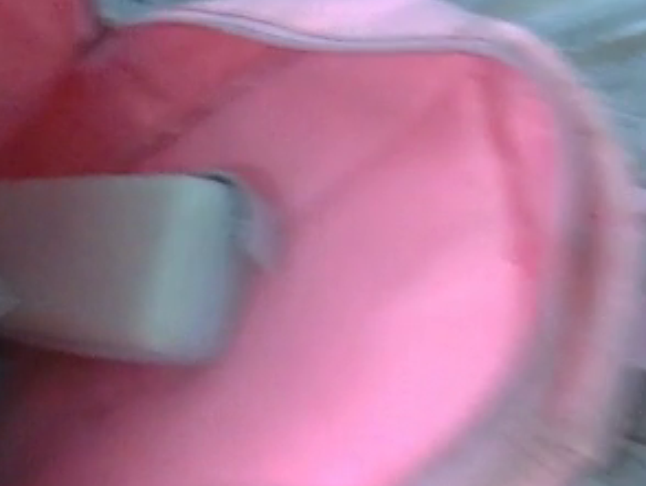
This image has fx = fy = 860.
Operator: Is distance camera to the surface at (275, 216) smaller than 56 centimetres? Return a boolean.
Robot: true
Operator: Work out how much farther the surface at (150, 124) lies from the camera than the surface at (543, 451) does. Measure in cm.
Robot: The gap is 13.4 centimetres.
Operator: How far is the surface at (561, 394) away from the surface at (150, 124)? Measure in cm.
Robot: Roughly 19.7 centimetres in a straight line.
Operator: Depth order question: does the surface at (572, 317) come after the surface at (14, 454) going away from the camera? Return a boolean.
Robot: false
Operator: Who's closer to the camera, the surface at (561, 394) or the surface at (282, 212)?
Robot: The surface at (561, 394) is closer to the camera.
